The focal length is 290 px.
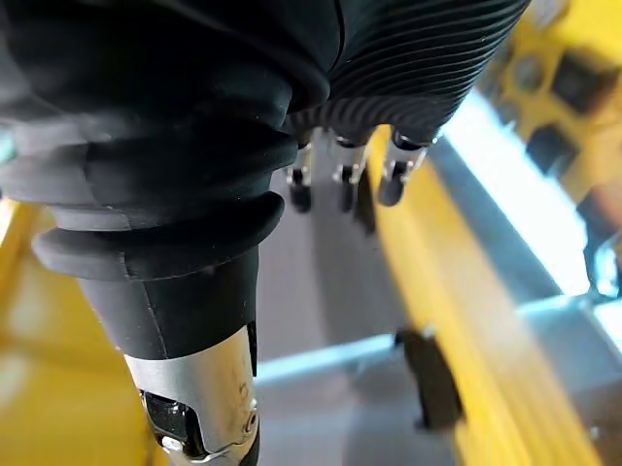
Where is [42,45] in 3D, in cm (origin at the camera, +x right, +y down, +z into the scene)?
(-3.6, -2.7, 3.9)

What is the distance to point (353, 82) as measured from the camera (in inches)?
3.43

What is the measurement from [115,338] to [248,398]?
0.048m

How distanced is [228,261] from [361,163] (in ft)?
0.425

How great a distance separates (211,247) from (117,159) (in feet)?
0.077

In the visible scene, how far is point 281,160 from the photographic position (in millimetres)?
76

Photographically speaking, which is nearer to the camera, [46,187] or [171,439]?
[46,187]

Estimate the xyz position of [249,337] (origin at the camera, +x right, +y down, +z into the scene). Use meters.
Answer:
(-0.018, 0.030, 0.096)

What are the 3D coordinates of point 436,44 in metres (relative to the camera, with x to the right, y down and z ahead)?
(0.036, -0.054, 0.078)

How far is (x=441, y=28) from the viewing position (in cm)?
7.3

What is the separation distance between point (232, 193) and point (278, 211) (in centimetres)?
1.8

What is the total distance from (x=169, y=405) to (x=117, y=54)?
0.090 meters

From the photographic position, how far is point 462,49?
0.269ft

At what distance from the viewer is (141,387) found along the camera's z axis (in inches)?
3.46

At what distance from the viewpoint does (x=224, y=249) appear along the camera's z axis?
0.065 m

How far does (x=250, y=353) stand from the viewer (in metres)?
0.099

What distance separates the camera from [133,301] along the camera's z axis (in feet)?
0.230

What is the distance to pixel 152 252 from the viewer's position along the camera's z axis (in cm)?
5.9

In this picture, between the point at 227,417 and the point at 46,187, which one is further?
the point at 227,417

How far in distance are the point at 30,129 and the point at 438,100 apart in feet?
0.367

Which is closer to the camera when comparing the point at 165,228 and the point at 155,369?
the point at 165,228
